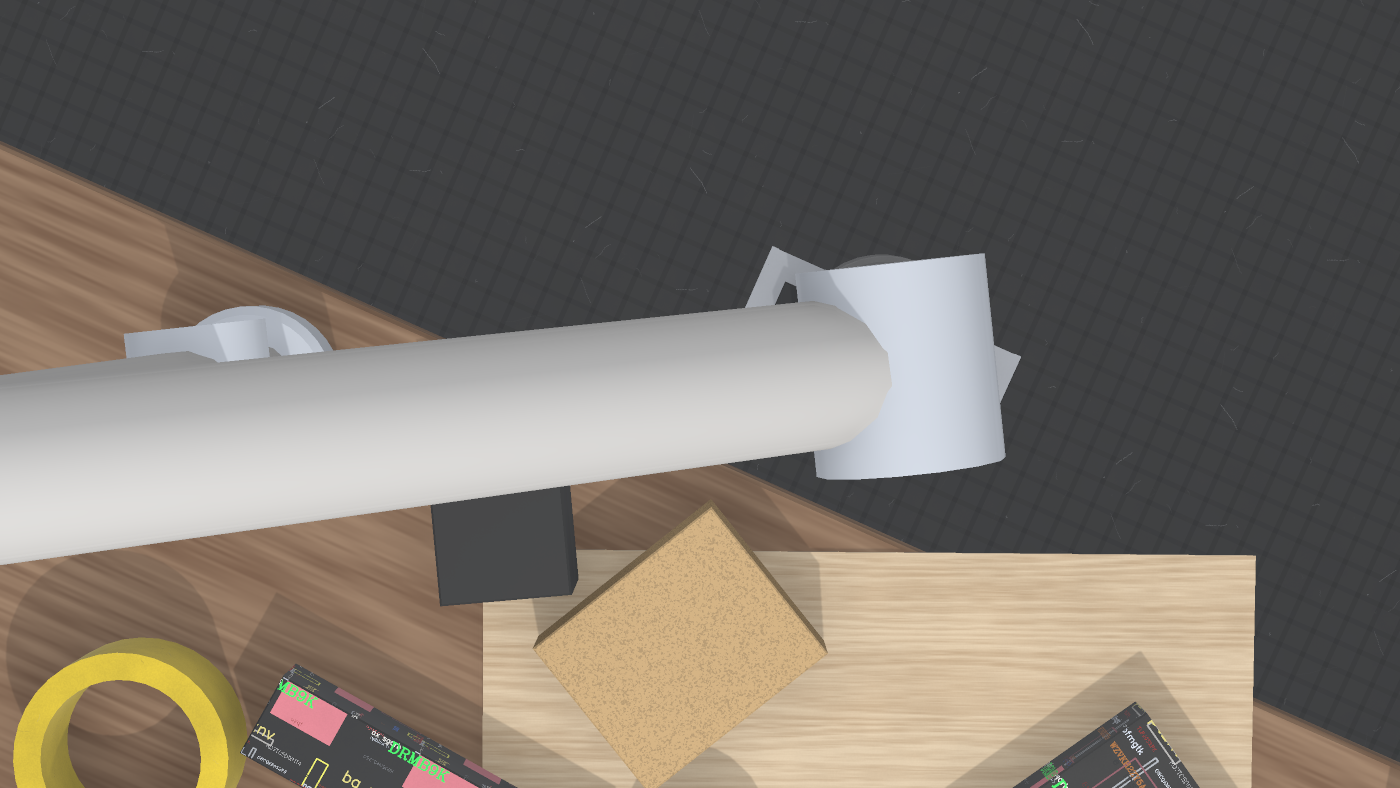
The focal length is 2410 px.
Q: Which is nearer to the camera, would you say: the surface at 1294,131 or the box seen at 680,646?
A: box seen at 680,646
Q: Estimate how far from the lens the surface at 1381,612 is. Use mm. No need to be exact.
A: 2049
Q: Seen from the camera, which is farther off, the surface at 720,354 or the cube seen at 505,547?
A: cube seen at 505,547
